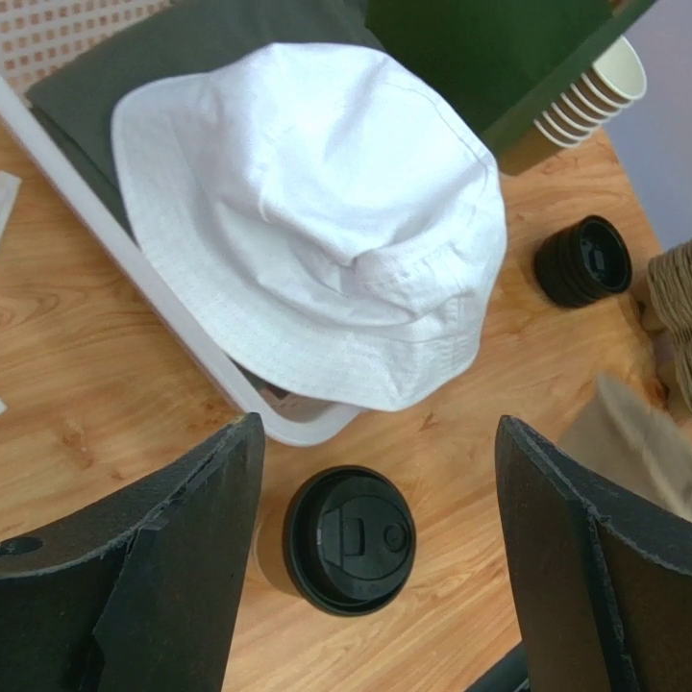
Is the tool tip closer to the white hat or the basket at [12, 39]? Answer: The white hat
